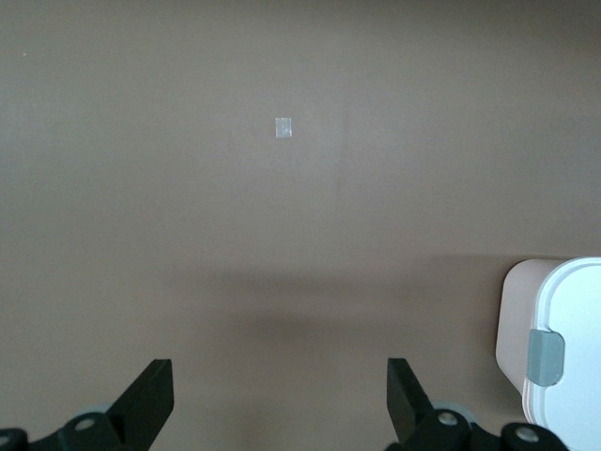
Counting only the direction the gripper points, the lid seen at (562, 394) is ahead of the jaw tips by 10.0 inches.
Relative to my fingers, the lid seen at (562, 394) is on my right.
